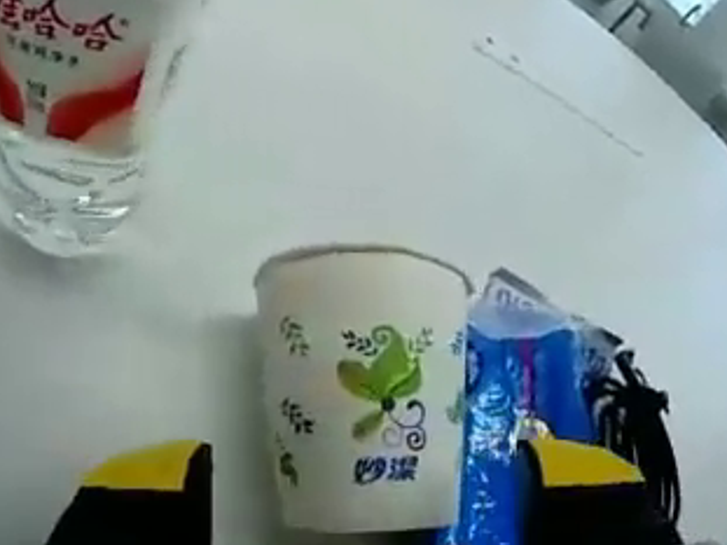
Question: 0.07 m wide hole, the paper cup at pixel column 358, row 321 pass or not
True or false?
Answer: True

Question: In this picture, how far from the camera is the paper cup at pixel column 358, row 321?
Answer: 13.1 cm

